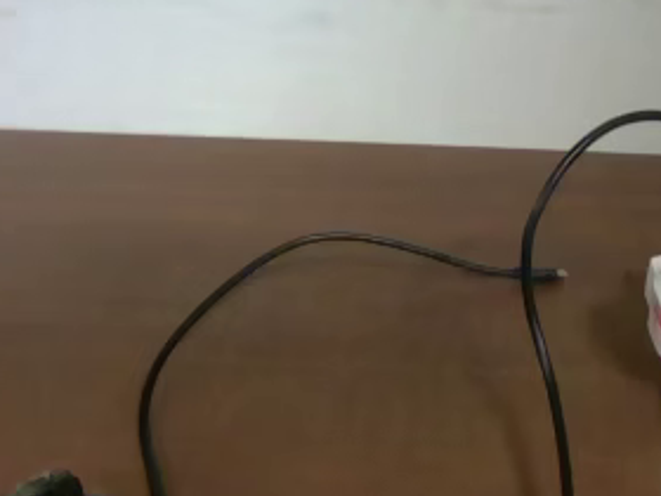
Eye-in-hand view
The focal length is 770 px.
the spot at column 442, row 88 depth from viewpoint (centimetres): 60.4
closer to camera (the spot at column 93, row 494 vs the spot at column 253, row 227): spot at column 93, row 494
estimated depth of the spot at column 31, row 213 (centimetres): 55.1
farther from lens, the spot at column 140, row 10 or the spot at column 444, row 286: spot at column 140, row 10
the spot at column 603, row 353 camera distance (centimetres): 38.6
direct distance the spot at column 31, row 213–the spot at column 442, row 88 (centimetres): 30.8
